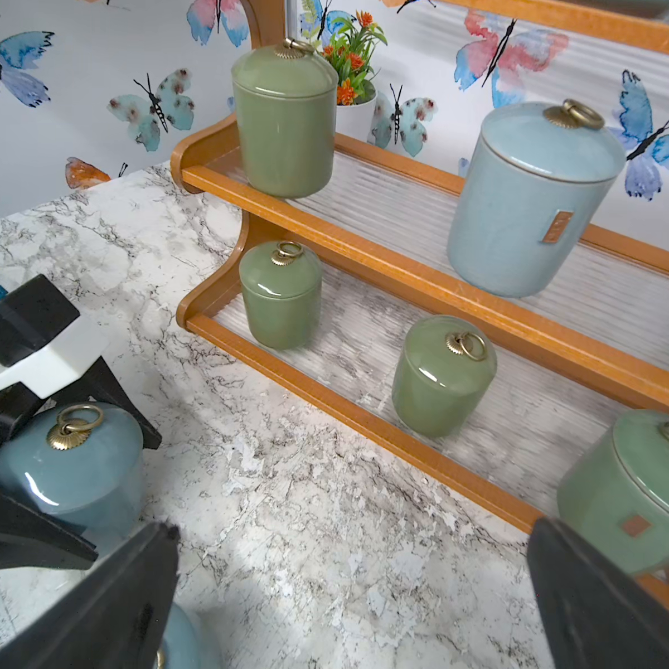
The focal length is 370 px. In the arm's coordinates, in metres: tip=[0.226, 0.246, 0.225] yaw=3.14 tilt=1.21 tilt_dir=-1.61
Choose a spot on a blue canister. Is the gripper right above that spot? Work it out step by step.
Blue canister: at (548, 161)
Where the gripper would land: (316, 645)
Error right in the image ≈ 0.102 m
Error up in the image ≈ 0.165 m
Image right, in the arm's axes = (cos(yaw), sin(yaw)) = (cos(3.14), sin(3.14)) = (-1.000, 0.002)
Image up, in the arm's axes = (-sin(yaw), cos(yaw)) = (-0.002, -1.000)
Move = error right · image right + error up · image up = 0.102 · (-1.000, 0.002) + 0.165 · (-0.002, -1.000) = (-0.102, -0.165) m
Goal = tip + move = (0.226, 0.246) + (-0.102, -0.165) = (0.124, 0.081) m
Length of the move = √((-0.102)² + (-0.165)²) = 0.194 m
Lined up (within 0.02 m)? 0.194 ≥ 0.02, so no
